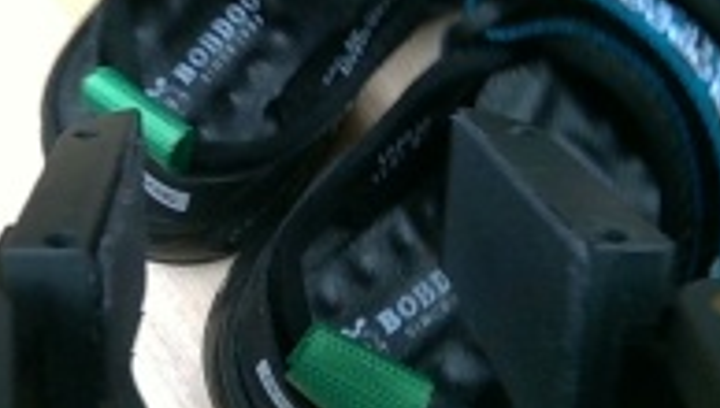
The camera is separated from the point at (677, 383) by 2.9 inches.
The point at (387, 276) lies at roughly 6.8 inches from the camera.
Relative to the camera, the point at (476, 76) sits at a depth of 6.5 inches.
Seen from the camera, the point at (636, 320) lies at a depth of 3.0 inches.
Seen from the camera, the point at (94, 38) lies at a depth of 7.1 inches.
The point at (387, 276) lies at a distance from the point at (636, 320) of about 3.9 inches.
Between the point at (413, 268) and the point at (491, 131), the one lying at greater depth is the point at (413, 268).
